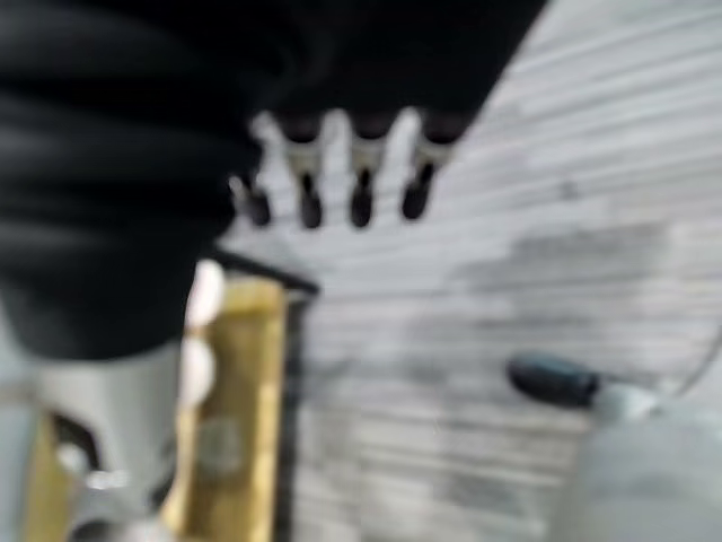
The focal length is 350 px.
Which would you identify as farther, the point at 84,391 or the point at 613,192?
the point at 613,192

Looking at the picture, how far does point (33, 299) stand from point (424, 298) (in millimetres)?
613

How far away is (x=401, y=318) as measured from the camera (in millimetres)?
671

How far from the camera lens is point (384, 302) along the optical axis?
69.2 centimetres

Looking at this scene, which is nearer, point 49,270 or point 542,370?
point 49,270

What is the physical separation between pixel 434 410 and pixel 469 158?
1.496 feet

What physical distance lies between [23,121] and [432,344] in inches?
24.60

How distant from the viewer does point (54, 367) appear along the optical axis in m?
0.095

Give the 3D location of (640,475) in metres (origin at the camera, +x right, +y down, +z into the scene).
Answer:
(0.156, 0.099, 0.187)

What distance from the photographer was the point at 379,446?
0.648m

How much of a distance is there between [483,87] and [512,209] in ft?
1.902

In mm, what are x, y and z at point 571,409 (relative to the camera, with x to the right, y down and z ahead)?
(330, 176, 520)

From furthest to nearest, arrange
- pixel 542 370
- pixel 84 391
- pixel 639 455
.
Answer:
pixel 542 370 → pixel 639 455 → pixel 84 391

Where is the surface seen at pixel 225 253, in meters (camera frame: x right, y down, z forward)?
(-0.185, -0.054, 0.556)

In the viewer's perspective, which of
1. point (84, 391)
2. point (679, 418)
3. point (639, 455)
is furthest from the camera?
point (679, 418)

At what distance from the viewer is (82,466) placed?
0.161m

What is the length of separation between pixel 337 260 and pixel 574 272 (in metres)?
0.427

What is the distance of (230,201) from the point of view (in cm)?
8.4

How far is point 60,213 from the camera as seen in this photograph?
6.4cm

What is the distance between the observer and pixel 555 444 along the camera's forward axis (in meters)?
0.525

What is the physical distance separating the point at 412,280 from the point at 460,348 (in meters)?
0.150

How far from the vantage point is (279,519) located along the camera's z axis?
72.0 centimetres
